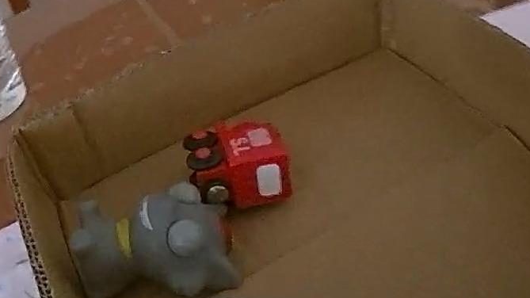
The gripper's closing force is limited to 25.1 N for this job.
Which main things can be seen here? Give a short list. Cardboard box, red toy truck, grey toy animal
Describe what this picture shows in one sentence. A red toy vehicle and a grey toy animal lie next to each other in an open cardboard box.
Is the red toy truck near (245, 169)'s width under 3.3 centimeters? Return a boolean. False
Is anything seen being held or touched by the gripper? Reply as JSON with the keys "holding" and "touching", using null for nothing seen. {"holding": null, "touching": null}
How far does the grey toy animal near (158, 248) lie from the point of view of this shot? 25.0 centimeters.
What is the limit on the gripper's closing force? 25.1 N
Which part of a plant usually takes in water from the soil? The roots
